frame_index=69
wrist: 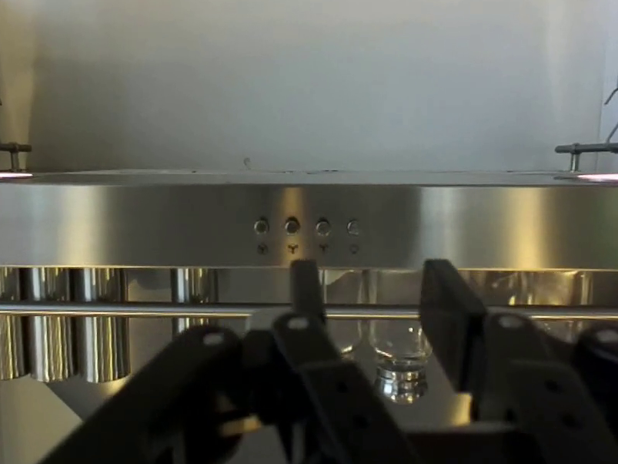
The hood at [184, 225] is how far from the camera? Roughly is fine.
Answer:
Looks like 313 mm.
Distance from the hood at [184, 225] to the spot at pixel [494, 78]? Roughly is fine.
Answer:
Straight line: 601 mm.
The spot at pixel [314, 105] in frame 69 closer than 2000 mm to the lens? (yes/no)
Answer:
yes
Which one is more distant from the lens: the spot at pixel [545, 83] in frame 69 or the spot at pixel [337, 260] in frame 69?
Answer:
The spot at pixel [545, 83] in frame 69 is farther.
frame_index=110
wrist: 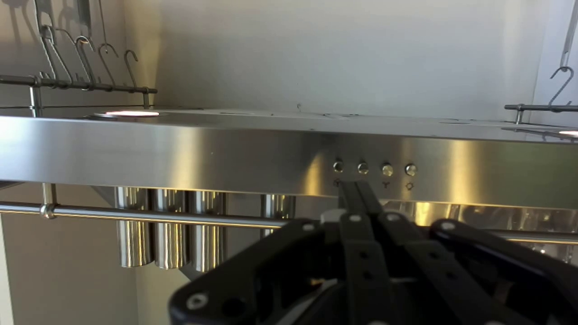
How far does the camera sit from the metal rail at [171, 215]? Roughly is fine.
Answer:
Roughly 269 mm from the viewpoint.
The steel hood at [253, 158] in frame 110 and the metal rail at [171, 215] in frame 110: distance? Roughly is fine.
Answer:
89 mm or so.
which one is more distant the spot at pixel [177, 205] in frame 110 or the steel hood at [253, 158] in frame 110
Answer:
Probably the spot at pixel [177, 205] in frame 110.
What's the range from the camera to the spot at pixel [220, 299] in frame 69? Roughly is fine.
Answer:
It's about 351 mm away.
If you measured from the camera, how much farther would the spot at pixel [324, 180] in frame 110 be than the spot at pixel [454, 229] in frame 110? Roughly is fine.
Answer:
Depth difference is 122 mm.
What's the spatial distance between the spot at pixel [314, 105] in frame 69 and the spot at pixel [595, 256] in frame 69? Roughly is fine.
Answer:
Best guess: 507 mm.
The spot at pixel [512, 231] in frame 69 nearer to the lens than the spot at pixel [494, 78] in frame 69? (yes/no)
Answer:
yes
